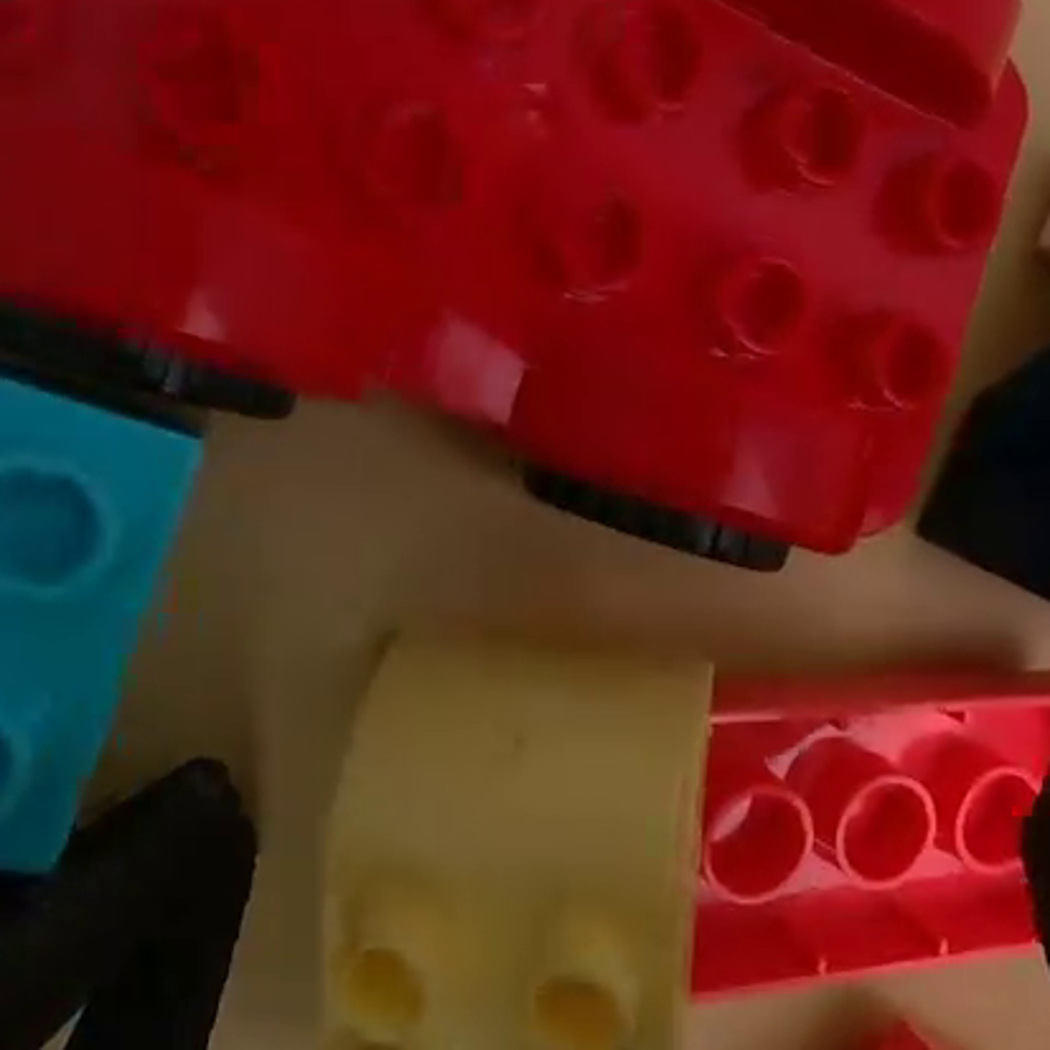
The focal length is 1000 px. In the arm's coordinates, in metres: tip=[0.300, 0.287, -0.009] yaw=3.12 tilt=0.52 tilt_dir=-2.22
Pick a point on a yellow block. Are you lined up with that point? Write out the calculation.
Yellow block: at (512, 825)
Where the gripper would land: (632, 819)
Error right in the picture ≈ -0.012 m
Error up in the picture ≈ 0.003 m
Picture right, in the arm's axes = (cos(yaw), sin(yaw)) = (cos(3.12), sin(3.12)) = (-1.000, 0.022)
Picture up, in the arm's axes = (-sin(yaw), cos(yaw)) = (-0.022, -1.000)
Move = error right × picture right + error up × picture up = -0.012 × (-1.000, 0.022) + 0.003 × (-0.022, -1.000) = (0.012, -0.003) m
Goal = tip + move = (0.300, 0.287) + (0.012, -0.003) = (0.312, 0.284) m
Distance to move = √(0.012² + (-0.003)²) = 0.012 m
Lined up (within 0.02 m)? 0.012 < 0.02, so yes
